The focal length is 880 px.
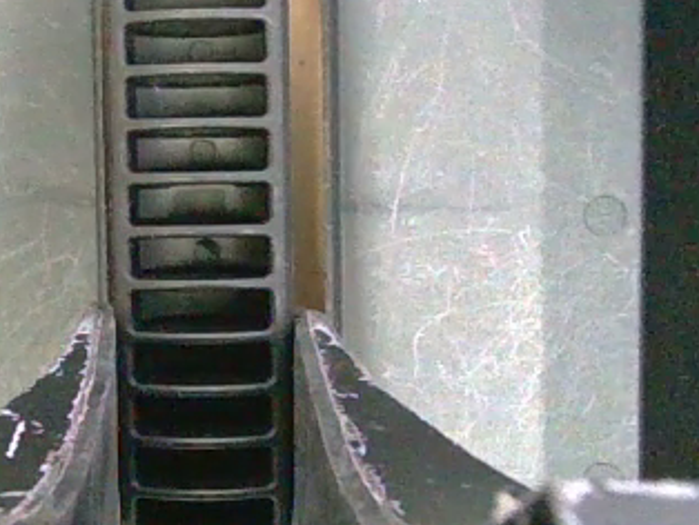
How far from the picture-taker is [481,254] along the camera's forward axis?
7.05 inches

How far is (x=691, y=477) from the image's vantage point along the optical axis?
17.3 cm

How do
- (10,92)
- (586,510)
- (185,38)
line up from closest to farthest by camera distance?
1. (586,510)
2. (185,38)
3. (10,92)

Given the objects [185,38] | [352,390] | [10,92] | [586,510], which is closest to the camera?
[586,510]

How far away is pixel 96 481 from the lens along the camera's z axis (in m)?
0.081

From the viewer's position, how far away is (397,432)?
0.310ft

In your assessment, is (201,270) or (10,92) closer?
(201,270)

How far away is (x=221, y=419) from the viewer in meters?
0.129

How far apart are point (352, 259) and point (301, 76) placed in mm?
49

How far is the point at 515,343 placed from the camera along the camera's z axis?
0.593ft

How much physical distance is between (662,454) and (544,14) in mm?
89

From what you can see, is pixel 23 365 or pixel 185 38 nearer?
pixel 185 38

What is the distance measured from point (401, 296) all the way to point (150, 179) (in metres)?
0.069

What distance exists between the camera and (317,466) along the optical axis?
9.7 centimetres

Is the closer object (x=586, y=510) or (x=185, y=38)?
(x=586, y=510)

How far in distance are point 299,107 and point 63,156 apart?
0.064 m

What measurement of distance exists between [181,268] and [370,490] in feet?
0.203

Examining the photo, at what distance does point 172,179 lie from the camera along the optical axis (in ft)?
0.414

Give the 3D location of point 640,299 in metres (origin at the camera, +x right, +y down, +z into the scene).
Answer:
(0.056, 0.007, 0.181)

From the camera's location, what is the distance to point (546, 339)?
180mm

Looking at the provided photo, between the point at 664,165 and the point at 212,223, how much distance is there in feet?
0.307

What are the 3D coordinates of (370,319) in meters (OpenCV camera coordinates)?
(0.004, 0.011, 0.179)

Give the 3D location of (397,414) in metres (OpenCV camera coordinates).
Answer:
(0.005, 0.017, 0.100)
